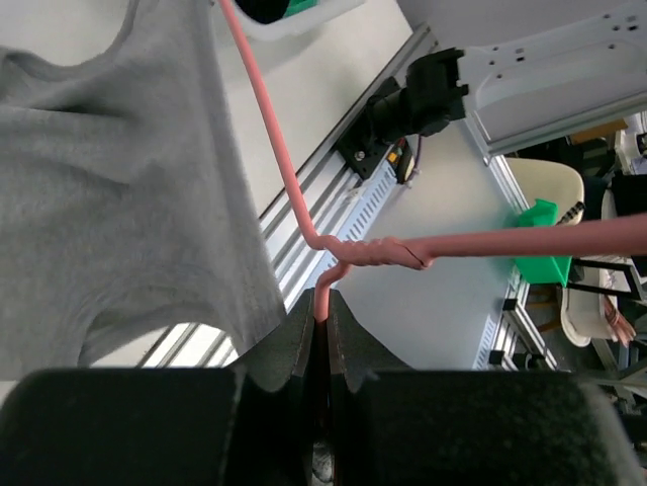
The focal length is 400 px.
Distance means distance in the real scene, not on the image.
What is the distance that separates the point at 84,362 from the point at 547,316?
2.49m

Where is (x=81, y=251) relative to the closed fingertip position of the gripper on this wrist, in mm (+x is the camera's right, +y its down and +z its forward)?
(-162, -16, 114)

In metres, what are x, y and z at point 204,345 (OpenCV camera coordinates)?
(-0.115, 0.091, 0.374)

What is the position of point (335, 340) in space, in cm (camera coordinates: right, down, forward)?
(0.2, 2.1, 9.3)

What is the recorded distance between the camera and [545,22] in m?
0.67

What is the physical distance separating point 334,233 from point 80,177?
0.990 feet

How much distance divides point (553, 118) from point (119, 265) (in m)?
0.81

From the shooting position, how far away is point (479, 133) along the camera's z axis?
33.04 inches

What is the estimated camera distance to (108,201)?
0.884 feet

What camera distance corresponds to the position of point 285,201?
461 millimetres

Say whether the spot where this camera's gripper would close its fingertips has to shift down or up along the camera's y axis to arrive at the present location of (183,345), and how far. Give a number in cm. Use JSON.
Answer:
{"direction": "down", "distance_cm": 7.1}

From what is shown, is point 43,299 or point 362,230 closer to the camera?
point 43,299

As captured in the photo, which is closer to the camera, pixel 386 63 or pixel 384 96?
pixel 384 96

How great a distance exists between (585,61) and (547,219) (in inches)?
19.43

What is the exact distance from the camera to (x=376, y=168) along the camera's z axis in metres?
0.59

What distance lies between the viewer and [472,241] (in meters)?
0.08

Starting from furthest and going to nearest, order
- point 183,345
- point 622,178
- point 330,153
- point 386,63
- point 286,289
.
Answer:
point 622,178 > point 386,63 > point 330,153 > point 286,289 > point 183,345

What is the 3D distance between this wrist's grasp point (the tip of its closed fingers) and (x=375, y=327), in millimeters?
408

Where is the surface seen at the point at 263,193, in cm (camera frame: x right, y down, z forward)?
(-7.0, -6.2, 44.3)

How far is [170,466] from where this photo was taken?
3.0 centimetres

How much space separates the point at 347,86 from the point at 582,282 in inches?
67.92

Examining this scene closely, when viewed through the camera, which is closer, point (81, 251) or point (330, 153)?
point (81, 251)

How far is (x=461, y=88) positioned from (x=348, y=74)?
17.5cm

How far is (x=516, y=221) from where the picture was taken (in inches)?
36.03

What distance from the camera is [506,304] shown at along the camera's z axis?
0.80 m

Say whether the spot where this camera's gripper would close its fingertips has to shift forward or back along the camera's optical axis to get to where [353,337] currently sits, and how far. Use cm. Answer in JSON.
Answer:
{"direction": "back", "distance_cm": 5.4}

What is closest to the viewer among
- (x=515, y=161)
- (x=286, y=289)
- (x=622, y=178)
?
(x=286, y=289)
